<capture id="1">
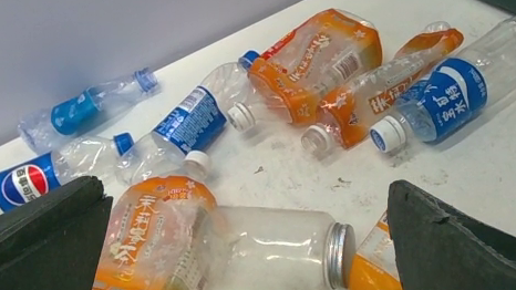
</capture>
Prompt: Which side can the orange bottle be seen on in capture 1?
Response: Left

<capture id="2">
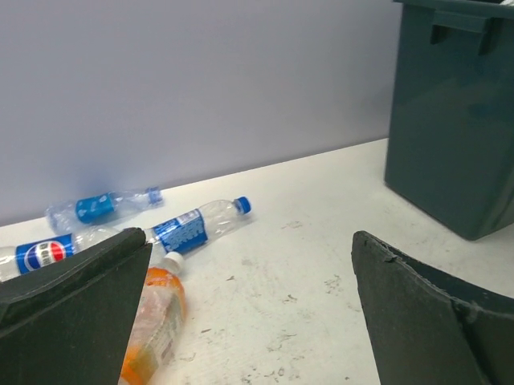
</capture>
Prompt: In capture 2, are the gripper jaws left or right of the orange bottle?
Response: Right

